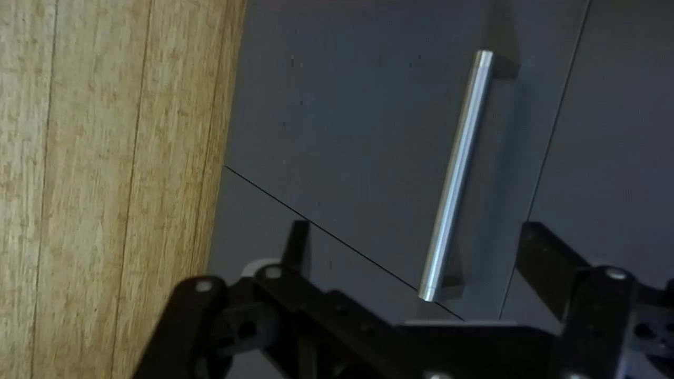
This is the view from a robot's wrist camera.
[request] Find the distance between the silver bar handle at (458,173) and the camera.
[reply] 25.8 cm
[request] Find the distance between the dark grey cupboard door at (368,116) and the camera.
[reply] 39.0 cm
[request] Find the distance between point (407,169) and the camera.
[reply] 34.1 cm
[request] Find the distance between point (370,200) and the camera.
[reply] 38.0 cm
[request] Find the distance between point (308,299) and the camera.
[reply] 9.5 cm
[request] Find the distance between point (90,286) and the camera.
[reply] 77.0 cm
